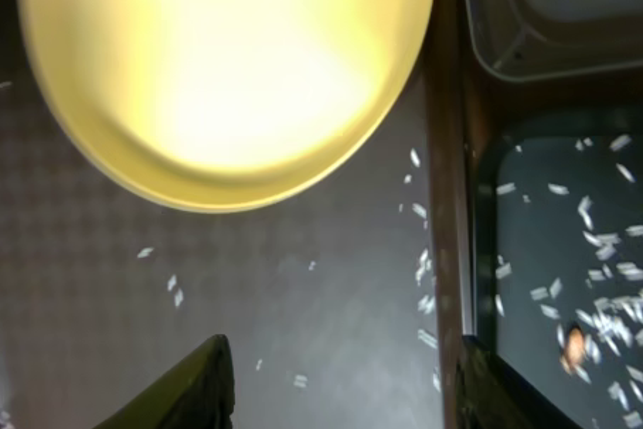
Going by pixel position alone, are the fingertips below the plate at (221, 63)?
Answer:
Yes.
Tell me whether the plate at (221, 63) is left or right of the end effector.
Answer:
Hmm, left.
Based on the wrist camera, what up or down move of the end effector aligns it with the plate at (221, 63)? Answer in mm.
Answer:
The plate at (221, 63) is 45 mm up.
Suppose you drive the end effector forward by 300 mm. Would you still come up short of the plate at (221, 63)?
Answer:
No
